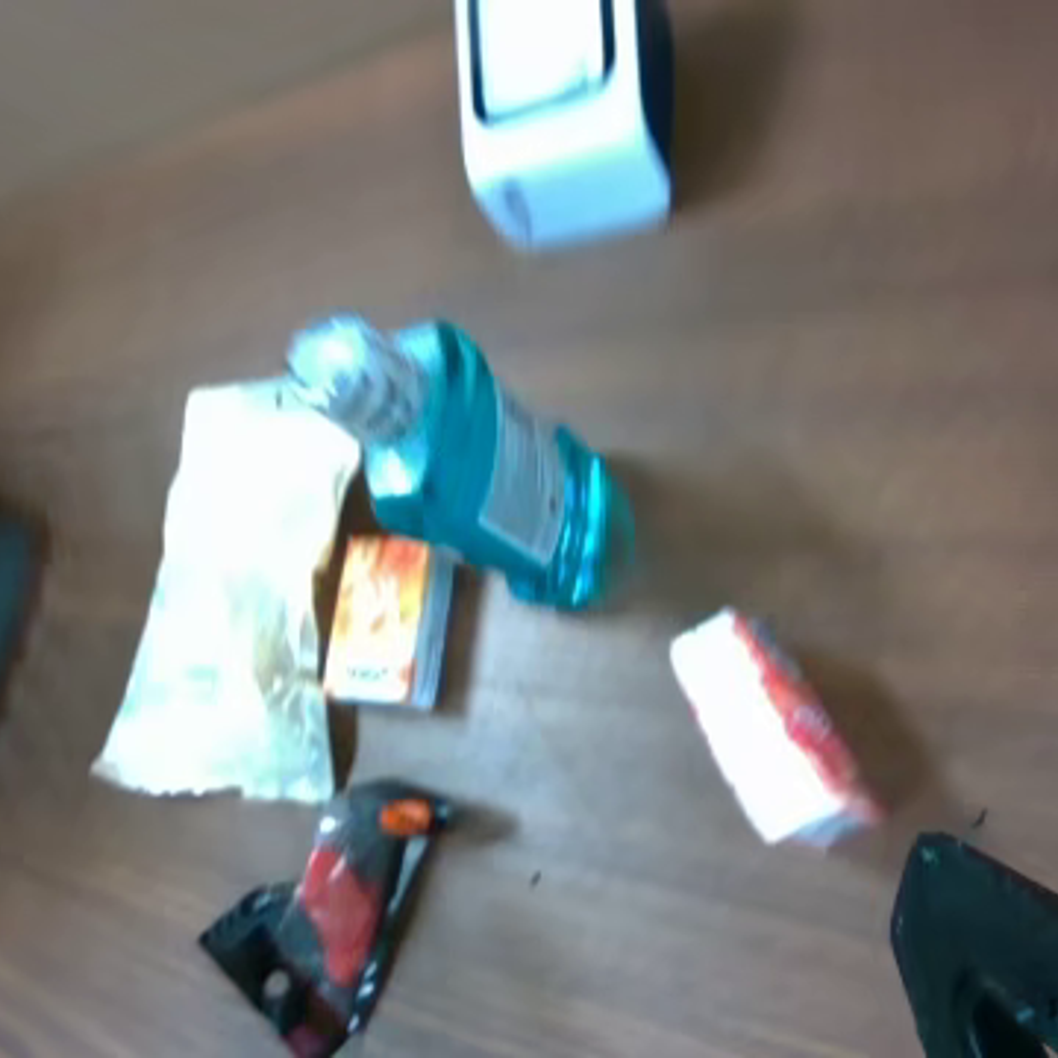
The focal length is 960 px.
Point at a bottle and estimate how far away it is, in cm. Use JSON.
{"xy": [489, 483], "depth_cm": 32.8}
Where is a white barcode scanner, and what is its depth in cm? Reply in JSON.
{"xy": [568, 60], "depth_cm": 41.5}
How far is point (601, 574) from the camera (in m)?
0.400
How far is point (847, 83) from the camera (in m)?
0.413
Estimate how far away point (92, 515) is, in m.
0.633
